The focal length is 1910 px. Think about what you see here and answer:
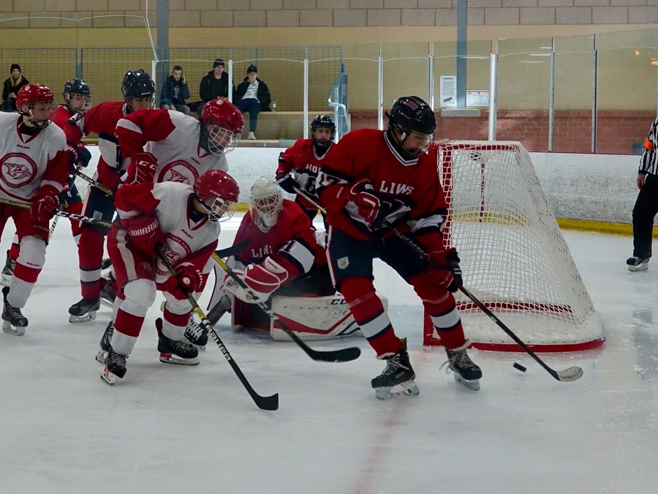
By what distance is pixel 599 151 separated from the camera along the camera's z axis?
1623cm

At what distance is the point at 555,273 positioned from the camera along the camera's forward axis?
320 inches

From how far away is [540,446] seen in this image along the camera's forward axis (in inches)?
204

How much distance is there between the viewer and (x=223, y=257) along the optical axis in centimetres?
824

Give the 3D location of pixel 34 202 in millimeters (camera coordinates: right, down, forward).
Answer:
(-1179, -179, 7662)

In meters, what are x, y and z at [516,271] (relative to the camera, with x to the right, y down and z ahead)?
(0.80, 0.10, 8.16)

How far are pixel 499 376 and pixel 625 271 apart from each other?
17.3 feet

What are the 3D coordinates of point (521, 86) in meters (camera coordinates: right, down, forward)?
(1.78, -1.48, 17.65)

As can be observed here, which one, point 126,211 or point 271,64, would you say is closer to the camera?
point 126,211

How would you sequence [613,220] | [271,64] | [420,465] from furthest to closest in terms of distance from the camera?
[271,64], [613,220], [420,465]

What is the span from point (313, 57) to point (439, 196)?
13.3 metres

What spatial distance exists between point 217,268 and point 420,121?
2.45 meters

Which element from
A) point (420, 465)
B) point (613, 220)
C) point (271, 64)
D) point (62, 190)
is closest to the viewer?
point (420, 465)

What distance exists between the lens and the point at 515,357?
7.30m

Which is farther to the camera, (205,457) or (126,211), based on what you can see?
(126,211)

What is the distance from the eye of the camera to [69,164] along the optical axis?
26.6 ft

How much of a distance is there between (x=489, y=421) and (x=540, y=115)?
38.9 ft

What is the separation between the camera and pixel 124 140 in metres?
7.67

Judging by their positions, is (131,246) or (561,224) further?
(561,224)

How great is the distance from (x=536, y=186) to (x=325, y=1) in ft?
51.0

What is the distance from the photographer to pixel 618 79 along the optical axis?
1617 centimetres

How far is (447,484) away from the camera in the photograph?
459 cm

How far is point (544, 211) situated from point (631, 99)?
7733 millimetres
